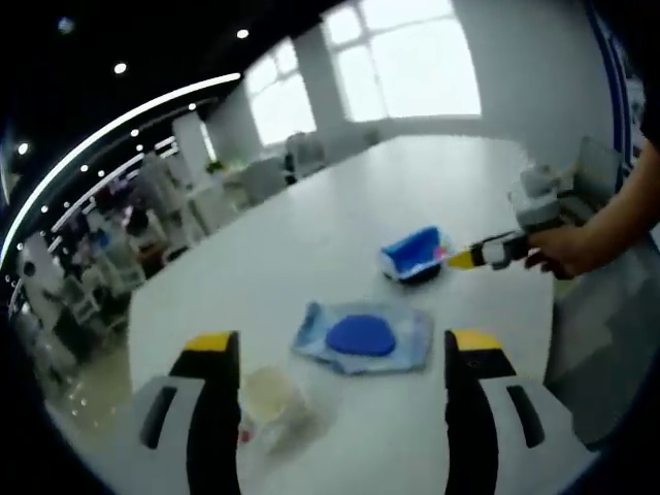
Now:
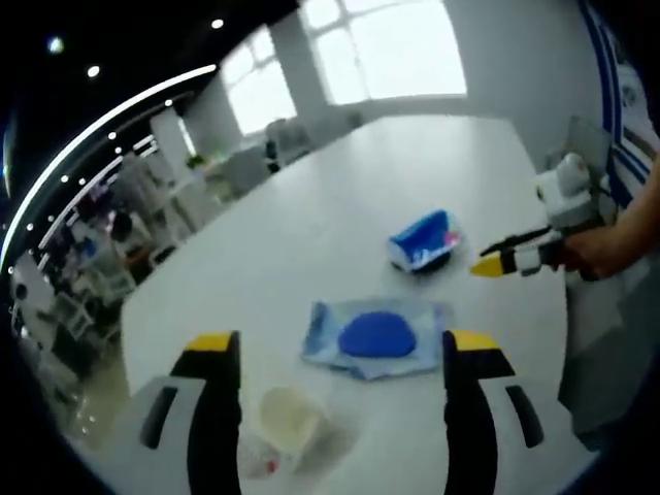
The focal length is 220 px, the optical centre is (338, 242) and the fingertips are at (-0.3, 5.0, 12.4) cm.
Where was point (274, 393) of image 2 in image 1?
[262, 372]
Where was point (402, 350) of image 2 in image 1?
[382, 350]
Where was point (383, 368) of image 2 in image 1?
[361, 364]
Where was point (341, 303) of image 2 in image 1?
[333, 305]
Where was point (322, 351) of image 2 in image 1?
[311, 345]
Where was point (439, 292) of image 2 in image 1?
[425, 301]
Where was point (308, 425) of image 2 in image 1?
[289, 406]
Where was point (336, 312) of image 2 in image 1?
[328, 313]
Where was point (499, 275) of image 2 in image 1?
[470, 268]
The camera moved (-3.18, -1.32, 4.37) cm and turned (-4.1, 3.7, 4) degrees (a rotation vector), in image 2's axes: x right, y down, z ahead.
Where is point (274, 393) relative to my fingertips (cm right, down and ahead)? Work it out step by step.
In image 1: (262, 372)
Lens distortion: too large to triangulate
Depth by eye ≈ 18.8 cm
Right of the camera ≈ -6.9 cm
Down from the camera ≈ 16.2 cm
Offset = (right, down, depth) − fingertips = (-6.9, 16.2, 18.8) − (-0.3, 5.0, 12.4) = (-6.6, 11.2, 6.4) cm
Would closing now pinch that exact spot? no
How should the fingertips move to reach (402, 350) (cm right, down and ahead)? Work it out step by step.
In image 1: (382, 350)
Lens distortion: too large to triangulate
Depth by eye ≈ 26.0 cm
Right of the camera ≈ 8.5 cm
Down from the camera ≈ 14.4 cm
Offset = (right, down, depth) − fingertips = (8.5, 14.4, 26.0) − (-0.3, 5.0, 12.4) = (8.8, 9.4, 13.6) cm
Would closing now pinch that exact spot? no
